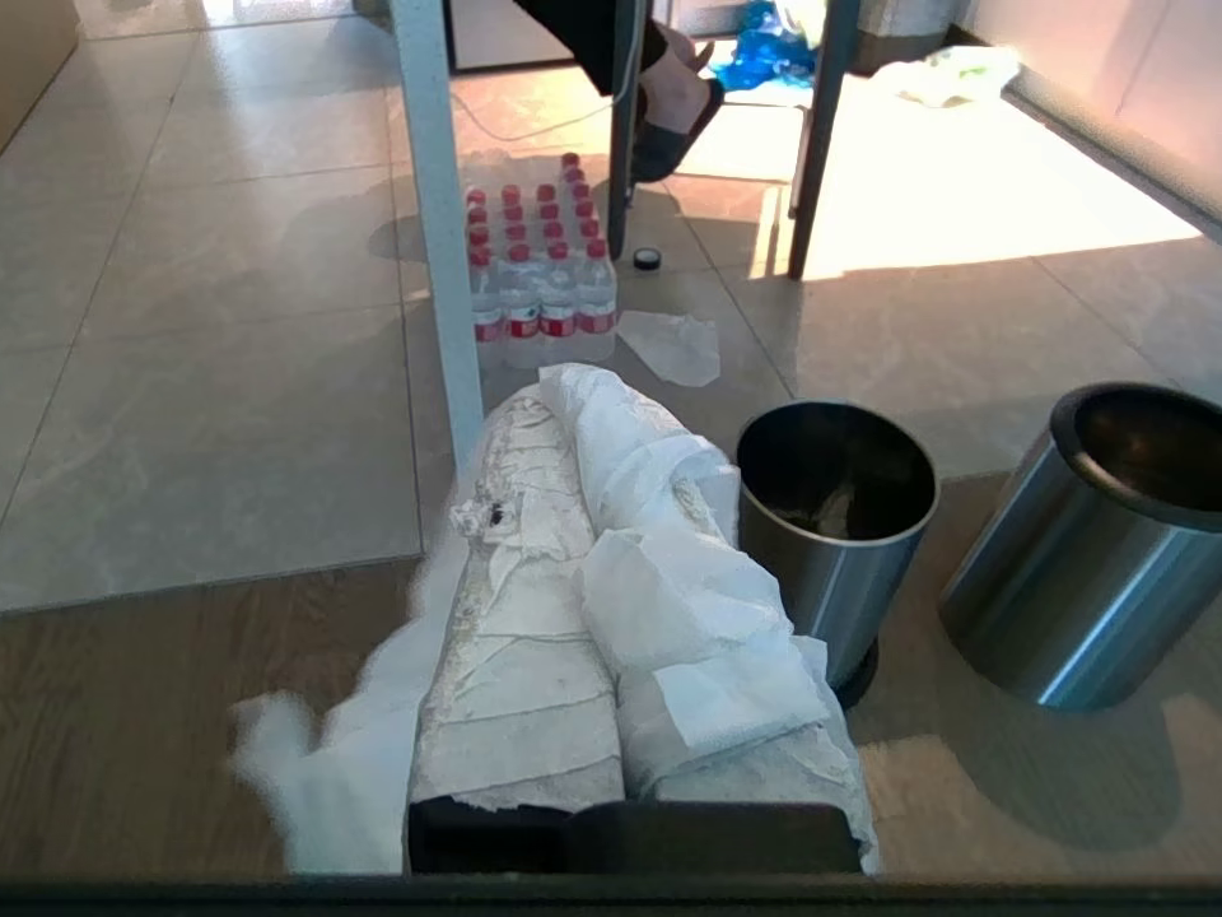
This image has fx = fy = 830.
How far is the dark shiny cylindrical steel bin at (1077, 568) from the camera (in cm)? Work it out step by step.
True span ≈ 36.5 cm
Edge pixels: (984, 674), (1219, 408)
Apparent span = √((1219 − 984)² + (674 − 408)²) = 355 px
Depth = focal length × true span ÷ apparent span = 830 × 36.5 ÷ 355 = 85.3 cm
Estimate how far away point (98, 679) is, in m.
1.00
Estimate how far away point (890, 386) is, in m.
1.32
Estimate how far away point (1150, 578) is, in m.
0.78
